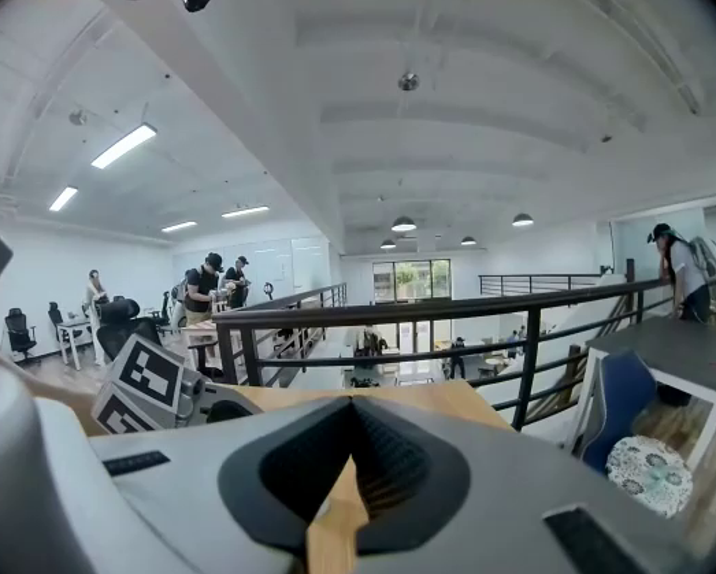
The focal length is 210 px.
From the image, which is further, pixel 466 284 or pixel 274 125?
pixel 466 284

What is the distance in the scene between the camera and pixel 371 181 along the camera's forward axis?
4594 mm

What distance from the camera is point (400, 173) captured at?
13.970 ft

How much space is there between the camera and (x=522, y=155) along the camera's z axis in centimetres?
328.6

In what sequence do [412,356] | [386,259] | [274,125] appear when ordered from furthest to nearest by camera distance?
[386,259] → [274,125] → [412,356]

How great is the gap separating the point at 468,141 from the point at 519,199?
313.8cm

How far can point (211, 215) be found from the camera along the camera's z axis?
511.8cm

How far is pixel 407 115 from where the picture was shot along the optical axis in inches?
103.07

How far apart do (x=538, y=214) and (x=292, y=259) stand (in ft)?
22.422

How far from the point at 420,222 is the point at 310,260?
3887 millimetres

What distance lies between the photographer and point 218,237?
5297 millimetres

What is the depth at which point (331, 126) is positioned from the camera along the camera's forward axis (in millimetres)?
2783

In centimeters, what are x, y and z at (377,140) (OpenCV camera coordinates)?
(34.9, -260.1, 322.1)

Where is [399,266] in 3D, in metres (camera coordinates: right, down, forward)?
(1.429, -0.716, 7.091)

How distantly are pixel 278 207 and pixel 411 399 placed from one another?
581.2 cm

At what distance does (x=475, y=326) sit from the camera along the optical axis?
23.676 ft

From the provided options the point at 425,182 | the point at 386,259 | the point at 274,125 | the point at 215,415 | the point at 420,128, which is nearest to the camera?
the point at 215,415

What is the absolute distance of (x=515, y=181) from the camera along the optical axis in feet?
13.886

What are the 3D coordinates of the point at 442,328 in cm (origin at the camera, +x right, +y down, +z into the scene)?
(330.3, 159.2, 763.7)

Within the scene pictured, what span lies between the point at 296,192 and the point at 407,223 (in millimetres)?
2687

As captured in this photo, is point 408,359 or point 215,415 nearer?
point 215,415

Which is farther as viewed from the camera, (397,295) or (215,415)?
(397,295)

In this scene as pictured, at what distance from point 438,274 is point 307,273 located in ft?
14.984
